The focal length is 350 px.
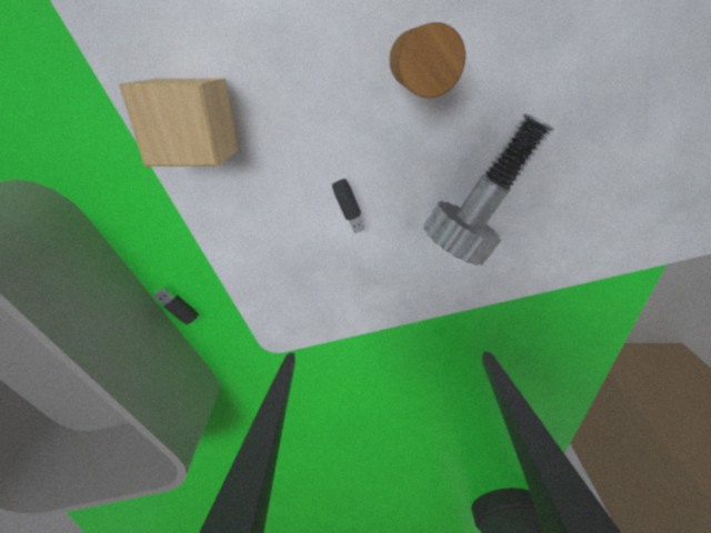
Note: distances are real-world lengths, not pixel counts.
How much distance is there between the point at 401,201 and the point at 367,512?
45.5cm

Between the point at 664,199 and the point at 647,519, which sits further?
the point at 647,519

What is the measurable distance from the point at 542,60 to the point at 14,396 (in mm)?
529

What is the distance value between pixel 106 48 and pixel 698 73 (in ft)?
1.13

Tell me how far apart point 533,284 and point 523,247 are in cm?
3.9

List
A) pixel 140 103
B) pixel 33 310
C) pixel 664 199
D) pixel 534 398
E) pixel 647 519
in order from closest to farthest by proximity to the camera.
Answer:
pixel 140 103 → pixel 33 310 → pixel 664 199 → pixel 534 398 → pixel 647 519

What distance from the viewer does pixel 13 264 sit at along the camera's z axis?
0.20 metres

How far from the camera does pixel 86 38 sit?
0.651 feet

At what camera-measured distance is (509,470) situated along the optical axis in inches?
17.16

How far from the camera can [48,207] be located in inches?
9.21

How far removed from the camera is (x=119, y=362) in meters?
0.25

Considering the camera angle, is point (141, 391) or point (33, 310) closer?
point (33, 310)

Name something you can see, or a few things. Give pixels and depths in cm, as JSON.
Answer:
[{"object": "block", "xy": [181, 121], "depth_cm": 18.3}, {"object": "bin", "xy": [104, 348], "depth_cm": 24.0}, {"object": "USB stick", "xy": [176, 305], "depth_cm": 28.7}, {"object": "plug", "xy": [348, 204], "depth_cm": 23.8}, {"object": "cylinder", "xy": [428, 59], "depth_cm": 15.7}, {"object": "bolt", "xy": [484, 199], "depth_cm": 21.5}]

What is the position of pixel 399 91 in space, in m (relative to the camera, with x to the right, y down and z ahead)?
(0.026, -0.106, 0.214)

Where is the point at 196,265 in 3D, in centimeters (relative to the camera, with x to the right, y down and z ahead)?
(-12.6, 0.0, 27.9)

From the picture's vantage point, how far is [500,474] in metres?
0.44

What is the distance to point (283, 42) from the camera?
200 mm

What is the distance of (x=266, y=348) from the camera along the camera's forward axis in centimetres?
32.4
